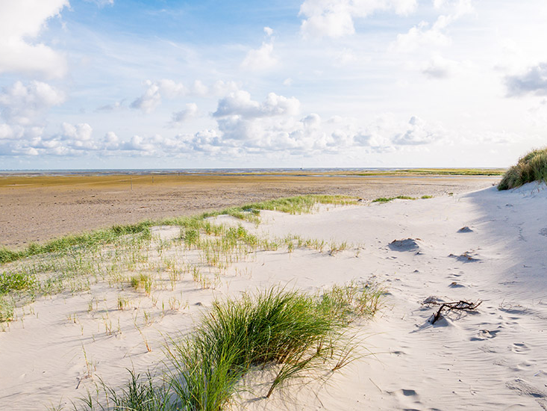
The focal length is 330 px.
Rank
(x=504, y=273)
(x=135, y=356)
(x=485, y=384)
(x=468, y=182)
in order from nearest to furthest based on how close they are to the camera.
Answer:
(x=485, y=384), (x=135, y=356), (x=504, y=273), (x=468, y=182)

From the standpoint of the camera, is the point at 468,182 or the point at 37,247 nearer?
the point at 37,247

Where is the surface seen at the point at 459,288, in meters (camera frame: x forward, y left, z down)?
(5.53, -3.09, 1.37)

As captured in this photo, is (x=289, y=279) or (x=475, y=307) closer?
(x=475, y=307)

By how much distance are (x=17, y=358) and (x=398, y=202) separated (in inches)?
677

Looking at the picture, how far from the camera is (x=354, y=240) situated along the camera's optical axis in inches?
388

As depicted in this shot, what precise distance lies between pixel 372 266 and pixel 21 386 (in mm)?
6165

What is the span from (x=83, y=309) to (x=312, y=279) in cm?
385

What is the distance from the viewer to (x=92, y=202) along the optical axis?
85.7ft

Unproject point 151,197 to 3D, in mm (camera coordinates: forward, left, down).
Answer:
(29101, 10662, -679)

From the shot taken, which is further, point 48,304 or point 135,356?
point 48,304

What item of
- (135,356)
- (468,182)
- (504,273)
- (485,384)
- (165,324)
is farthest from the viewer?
(468,182)

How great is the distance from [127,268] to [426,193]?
28.9 meters

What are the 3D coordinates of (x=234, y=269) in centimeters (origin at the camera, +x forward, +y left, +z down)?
(692, 81, 133)

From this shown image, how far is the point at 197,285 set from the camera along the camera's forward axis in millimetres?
5751

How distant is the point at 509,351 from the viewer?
329cm

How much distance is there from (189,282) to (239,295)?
1.09 meters

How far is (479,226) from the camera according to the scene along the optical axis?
10.3 meters

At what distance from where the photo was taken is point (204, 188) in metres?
39.2

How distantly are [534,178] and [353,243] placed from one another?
10646 mm

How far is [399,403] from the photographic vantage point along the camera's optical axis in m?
2.71

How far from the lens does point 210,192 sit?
34.4 m

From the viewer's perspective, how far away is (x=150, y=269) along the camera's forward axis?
639 cm
